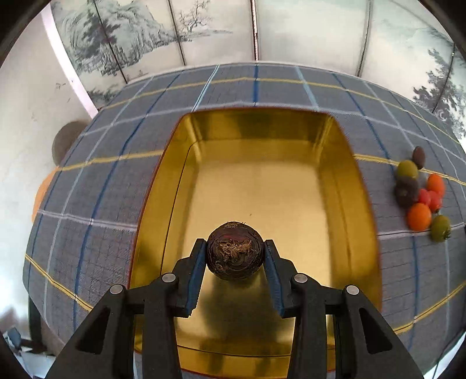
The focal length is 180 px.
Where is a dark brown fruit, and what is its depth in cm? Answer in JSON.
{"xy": [235, 246], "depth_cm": 10.3}
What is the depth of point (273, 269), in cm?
8.5
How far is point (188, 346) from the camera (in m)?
0.110
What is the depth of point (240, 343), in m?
0.110
